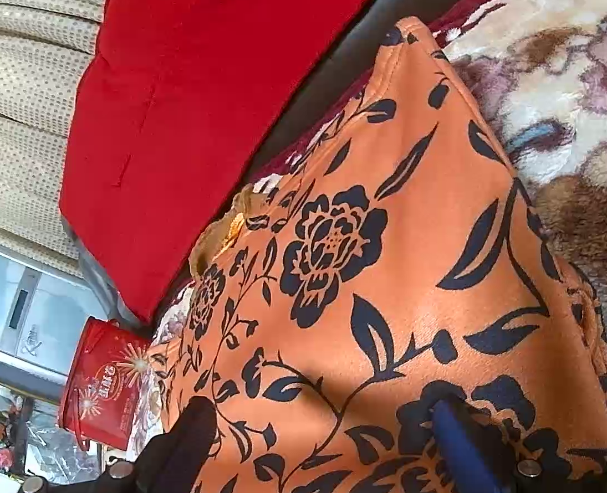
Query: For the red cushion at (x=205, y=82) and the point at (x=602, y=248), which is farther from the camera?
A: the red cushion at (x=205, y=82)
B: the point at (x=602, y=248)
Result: A: the red cushion at (x=205, y=82)
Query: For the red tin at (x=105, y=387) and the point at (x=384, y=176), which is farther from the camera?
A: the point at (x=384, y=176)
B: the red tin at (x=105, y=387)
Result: B: the red tin at (x=105, y=387)
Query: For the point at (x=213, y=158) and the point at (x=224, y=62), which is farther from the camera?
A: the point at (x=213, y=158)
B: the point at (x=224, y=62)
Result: A: the point at (x=213, y=158)
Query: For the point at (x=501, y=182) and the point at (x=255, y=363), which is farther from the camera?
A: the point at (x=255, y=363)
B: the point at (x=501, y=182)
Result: A: the point at (x=255, y=363)
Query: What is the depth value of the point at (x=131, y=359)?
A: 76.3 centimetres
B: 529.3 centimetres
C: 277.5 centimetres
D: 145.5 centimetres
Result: A: 76.3 centimetres
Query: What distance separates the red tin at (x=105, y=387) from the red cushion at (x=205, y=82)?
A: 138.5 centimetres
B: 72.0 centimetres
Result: B: 72.0 centimetres
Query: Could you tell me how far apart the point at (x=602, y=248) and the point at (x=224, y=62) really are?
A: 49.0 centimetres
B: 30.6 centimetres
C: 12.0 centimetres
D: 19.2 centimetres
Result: A: 49.0 centimetres
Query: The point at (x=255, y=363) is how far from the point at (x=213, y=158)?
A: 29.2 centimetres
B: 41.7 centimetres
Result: B: 41.7 centimetres
